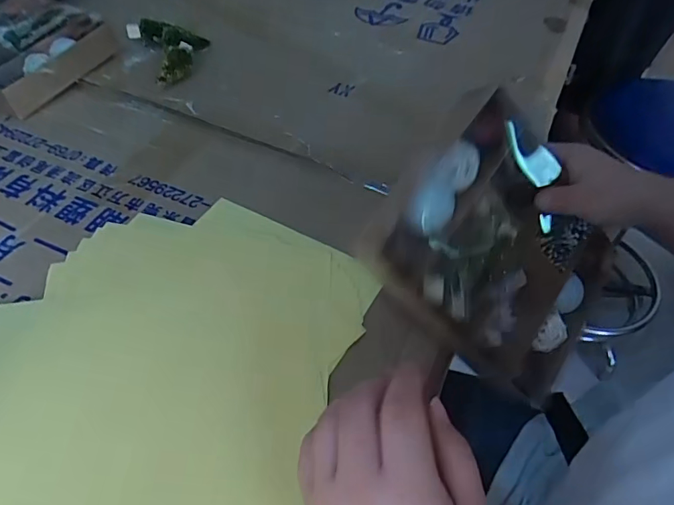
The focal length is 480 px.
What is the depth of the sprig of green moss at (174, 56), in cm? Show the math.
Opposite edges: (129, 38), (206, 38)
Real size: about 10.1 cm
Apparent size = 206 - 129 = 77 px
Distance from the camera = focal length * real size / apparent size = 480 * 10.1 / 77 = 63.0 cm
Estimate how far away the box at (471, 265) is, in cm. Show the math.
Opposite edges: (407, 168), (587, 318)
Real size: about 18.6 cm
Apparent size = sqrt((587 - 407)^2 + (318 - 168)^2) = 234 px
Distance from the camera = focal length * real size / apparent size = 480 * 18.6 / 234 = 38.2 cm
